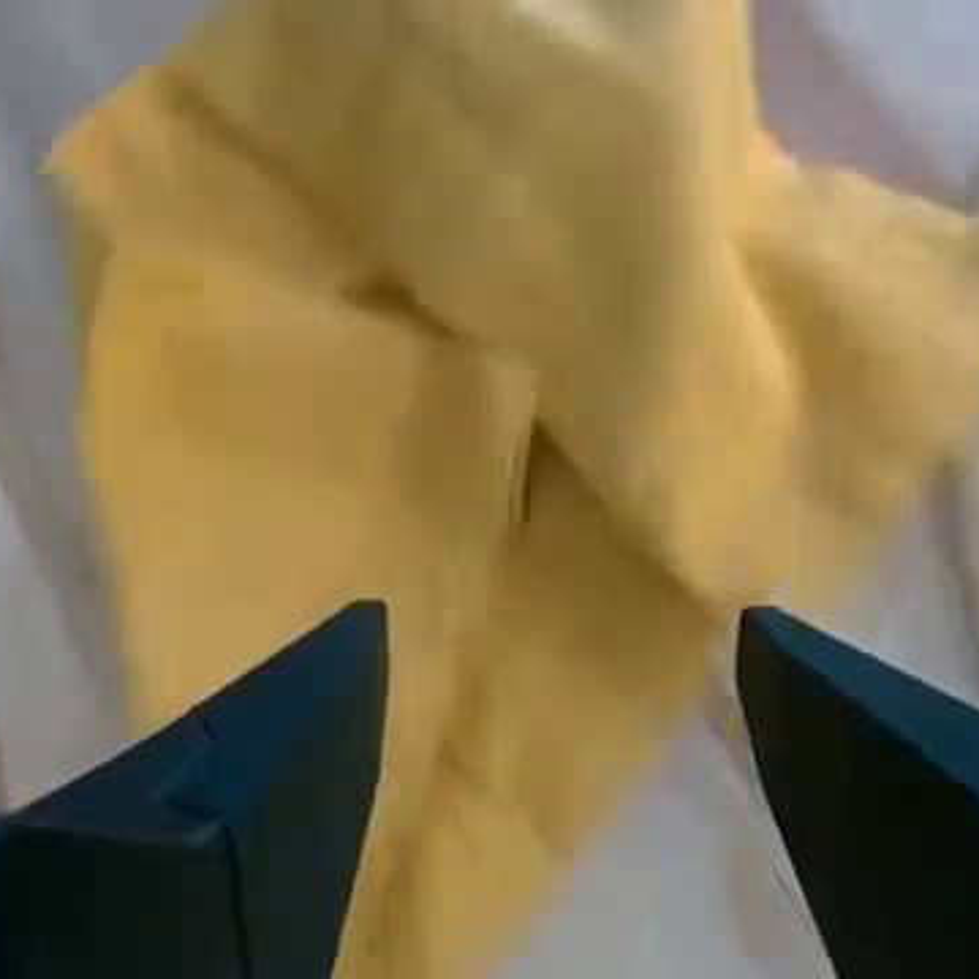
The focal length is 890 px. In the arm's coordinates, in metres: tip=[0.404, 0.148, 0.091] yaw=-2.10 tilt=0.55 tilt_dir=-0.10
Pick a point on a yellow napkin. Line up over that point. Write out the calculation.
Yellow napkin: at (545, 365)
Where the gripper would land: (636, 627)
Offset right in the image ~ -0.019 m
Offset up in the image ~ 0.060 m
Image right, in the arm's axes = (cos(yaw), sin(yaw)) = (cos(-2.10), sin(-2.10)) = (-0.505, -0.863)
Image up, in the arm's axes = (-sin(yaw), cos(yaw)) = (0.863, -0.505)
Move = offset right * image right + offset up * image up = -0.019 * (-0.505, -0.863) + 0.060 * (0.863, -0.505) = (0.061, -0.014) m
Goal = tip + move = (0.404, 0.148) + (0.061, -0.014) = (0.465, 0.134) m
Distance to move = sqrt(0.061**2 + (-0.014)**2) = 0.063 m
Lined up to begin with (within 0.02 m)? 0.063 >= 0.02, so no
